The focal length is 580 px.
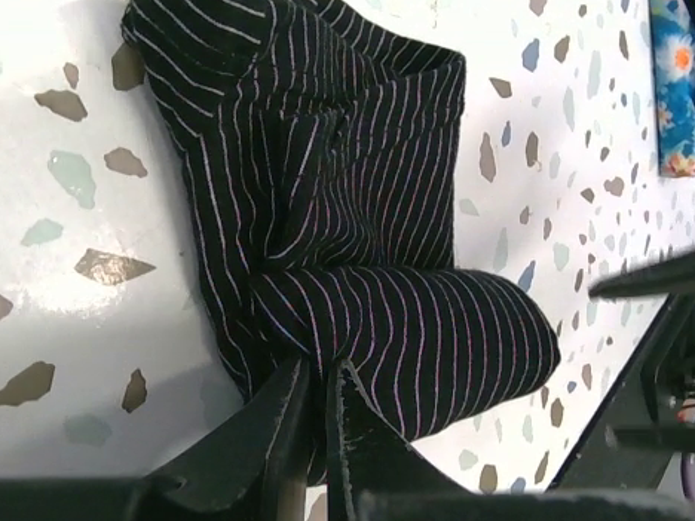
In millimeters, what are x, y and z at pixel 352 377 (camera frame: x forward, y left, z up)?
(125, -1, -25)

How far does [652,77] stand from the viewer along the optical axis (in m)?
0.379

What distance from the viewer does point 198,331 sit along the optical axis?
0.152m

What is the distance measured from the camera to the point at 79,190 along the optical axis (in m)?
0.128

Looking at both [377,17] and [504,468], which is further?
[504,468]

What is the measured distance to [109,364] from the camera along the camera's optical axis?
0.446 ft

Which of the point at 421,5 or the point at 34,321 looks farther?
the point at 421,5

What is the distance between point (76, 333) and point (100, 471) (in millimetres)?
34

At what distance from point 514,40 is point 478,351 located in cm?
15.5

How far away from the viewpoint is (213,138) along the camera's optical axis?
138 millimetres

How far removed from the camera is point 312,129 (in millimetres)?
143

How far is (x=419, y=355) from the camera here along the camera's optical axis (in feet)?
0.504

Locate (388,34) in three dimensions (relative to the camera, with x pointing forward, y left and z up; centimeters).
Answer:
(17.7, -1.2, 6.9)

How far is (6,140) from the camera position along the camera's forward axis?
4.63 inches

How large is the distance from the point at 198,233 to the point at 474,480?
182 mm

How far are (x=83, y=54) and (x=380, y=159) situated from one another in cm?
8.3

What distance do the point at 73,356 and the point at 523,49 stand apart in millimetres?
223

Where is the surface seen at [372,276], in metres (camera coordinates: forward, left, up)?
(0.156, -0.007, -0.004)

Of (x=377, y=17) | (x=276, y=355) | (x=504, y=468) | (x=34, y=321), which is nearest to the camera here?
(x=34, y=321)

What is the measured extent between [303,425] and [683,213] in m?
0.455

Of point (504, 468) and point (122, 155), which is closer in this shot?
point (122, 155)

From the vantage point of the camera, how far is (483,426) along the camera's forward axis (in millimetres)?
261

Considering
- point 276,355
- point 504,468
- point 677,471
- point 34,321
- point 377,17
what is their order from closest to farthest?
point 34,321
point 276,355
point 377,17
point 504,468
point 677,471
